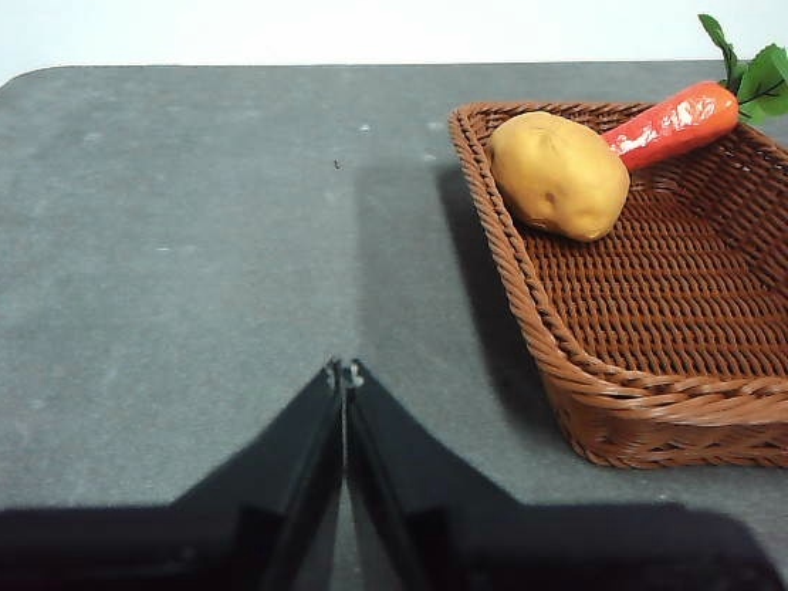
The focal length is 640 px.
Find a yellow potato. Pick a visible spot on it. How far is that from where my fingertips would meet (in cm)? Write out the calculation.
Where the fingertips would meet: at (343, 381), depth ≈ 13.3 cm
Yellow potato: at (562, 179), depth ≈ 35.9 cm
Forward = object depth - fingertip depth = 35.9 - 13.3 = 22.6 cm
Right of the fingertips ≈ 12.1 cm
Down from the fingertips ≈ -6.6 cm
Distance = √(forward² + right² + down²) = √(22.6² + 12.1² + (-6.6)²) = 26.5 cm
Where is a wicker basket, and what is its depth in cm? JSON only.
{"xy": [653, 324], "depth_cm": 32.3}
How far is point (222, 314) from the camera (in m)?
0.343
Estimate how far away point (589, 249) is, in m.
0.380
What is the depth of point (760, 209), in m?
0.373
